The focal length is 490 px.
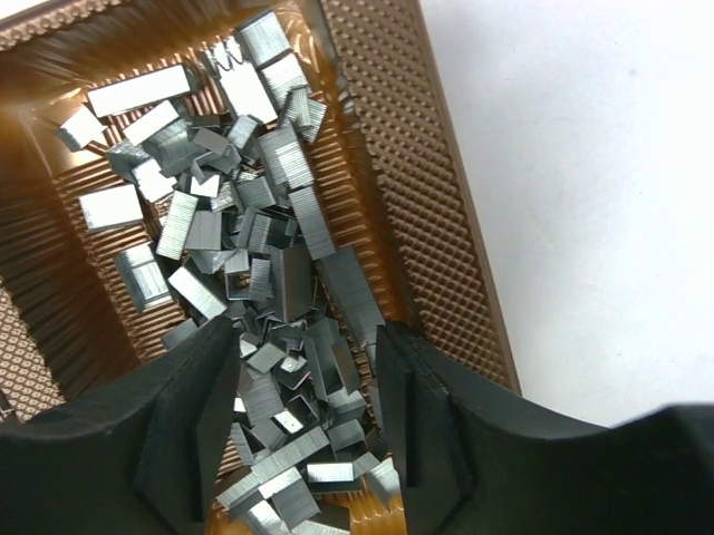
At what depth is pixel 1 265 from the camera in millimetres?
124

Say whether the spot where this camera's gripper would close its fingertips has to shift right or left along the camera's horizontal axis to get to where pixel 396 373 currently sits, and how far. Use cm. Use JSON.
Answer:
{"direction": "right", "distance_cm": 2.5}

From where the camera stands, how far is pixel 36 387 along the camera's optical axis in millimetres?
133

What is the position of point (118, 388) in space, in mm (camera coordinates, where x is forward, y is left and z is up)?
(86, 44, -23)

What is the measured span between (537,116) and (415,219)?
66 millimetres

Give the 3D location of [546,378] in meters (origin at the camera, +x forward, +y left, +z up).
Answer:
(0.190, -0.071, -0.042)

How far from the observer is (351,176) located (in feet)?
0.518

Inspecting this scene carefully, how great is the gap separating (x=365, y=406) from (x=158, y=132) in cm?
11.7

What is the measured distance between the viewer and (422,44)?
0.120m

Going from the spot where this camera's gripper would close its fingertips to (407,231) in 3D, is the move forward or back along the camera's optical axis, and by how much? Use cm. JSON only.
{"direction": "back", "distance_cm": 1.9}

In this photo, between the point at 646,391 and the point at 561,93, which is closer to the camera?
the point at 561,93

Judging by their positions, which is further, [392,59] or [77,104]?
[77,104]

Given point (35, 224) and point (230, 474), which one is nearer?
point (35, 224)

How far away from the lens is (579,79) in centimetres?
16.1

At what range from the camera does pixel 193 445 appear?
0.091m

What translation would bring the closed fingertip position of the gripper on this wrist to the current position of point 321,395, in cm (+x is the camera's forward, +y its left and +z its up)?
(2.0, -0.3, -2.6)

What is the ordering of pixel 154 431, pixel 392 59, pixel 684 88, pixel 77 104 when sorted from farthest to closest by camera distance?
pixel 684 88 > pixel 77 104 > pixel 392 59 > pixel 154 431

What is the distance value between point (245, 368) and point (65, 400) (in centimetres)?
5.7

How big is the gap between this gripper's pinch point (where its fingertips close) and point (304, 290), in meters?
0.017

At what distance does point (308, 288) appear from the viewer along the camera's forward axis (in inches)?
6.40

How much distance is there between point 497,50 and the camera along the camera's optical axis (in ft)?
0.510

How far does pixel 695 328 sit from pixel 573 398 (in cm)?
5.1

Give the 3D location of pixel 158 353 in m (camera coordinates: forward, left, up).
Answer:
(0.169, 0.071, -0.031)

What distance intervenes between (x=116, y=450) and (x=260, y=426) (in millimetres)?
120

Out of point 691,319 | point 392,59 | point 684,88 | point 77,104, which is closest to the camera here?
point 392,59

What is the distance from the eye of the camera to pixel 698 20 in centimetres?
15.9

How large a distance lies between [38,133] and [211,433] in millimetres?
112
